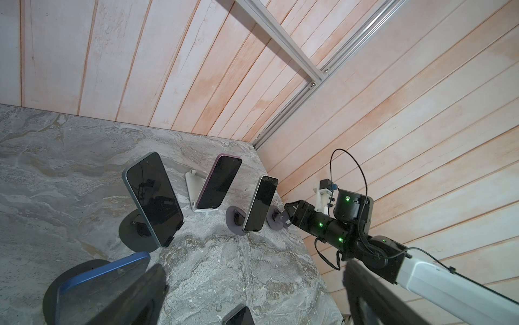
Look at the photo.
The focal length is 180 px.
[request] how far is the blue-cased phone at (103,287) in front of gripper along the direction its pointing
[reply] 0.051 meters.
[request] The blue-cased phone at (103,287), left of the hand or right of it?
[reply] Left.
